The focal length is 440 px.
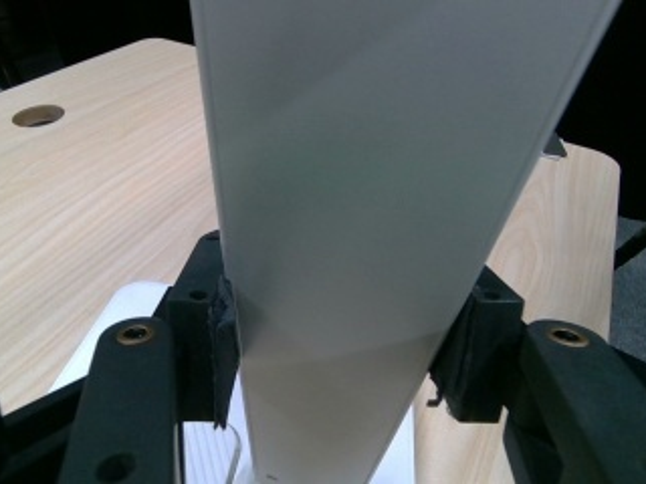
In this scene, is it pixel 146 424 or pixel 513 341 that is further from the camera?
pixel 513 341

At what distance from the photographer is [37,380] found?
21.6 cm

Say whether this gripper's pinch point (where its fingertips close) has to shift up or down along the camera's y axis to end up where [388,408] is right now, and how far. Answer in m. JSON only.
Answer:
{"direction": "down", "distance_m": 0.030}

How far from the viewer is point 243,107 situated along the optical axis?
58 mm

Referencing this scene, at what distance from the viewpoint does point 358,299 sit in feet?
0.260

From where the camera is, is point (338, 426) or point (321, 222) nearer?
point (321, 222)

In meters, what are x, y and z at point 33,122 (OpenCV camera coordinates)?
(-0.287, -0.119, 0.411)

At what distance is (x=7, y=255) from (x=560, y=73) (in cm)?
33.1

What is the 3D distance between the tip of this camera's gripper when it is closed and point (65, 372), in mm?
182

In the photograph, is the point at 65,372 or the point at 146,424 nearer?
the point at 146,424

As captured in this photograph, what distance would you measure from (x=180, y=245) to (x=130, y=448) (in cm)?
26.5

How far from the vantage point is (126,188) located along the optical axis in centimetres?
34.3

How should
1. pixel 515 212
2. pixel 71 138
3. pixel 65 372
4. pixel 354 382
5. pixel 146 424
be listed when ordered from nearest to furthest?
pixel 146 424 < pixel 354 382 < pixel 65 372 < pixel 515 212 < pixel 71 138

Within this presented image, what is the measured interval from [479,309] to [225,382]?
0.159 ft

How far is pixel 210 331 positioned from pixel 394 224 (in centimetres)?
3.6

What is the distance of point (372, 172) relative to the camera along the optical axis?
6.2 cm

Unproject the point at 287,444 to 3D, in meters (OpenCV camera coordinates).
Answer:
(-0.011, 0.062, 0.132)

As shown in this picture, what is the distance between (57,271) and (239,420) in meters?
0.164

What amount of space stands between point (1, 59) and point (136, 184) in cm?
154.5

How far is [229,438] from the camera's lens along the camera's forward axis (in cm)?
19.3

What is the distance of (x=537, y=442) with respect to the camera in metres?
0.072

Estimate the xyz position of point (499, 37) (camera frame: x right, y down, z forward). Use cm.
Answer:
(1.9, -2.2, 4.9)

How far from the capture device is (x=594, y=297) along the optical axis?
295 millimetres

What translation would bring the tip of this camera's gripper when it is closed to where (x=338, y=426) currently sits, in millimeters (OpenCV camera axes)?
(3, 41, 0)

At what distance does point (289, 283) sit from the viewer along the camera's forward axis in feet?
0.258

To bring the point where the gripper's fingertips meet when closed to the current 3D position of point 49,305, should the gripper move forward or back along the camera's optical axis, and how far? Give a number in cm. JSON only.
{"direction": "forward", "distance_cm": 13.7}

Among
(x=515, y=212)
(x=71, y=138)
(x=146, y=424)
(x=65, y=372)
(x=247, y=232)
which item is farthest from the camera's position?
(x=71, y=138)
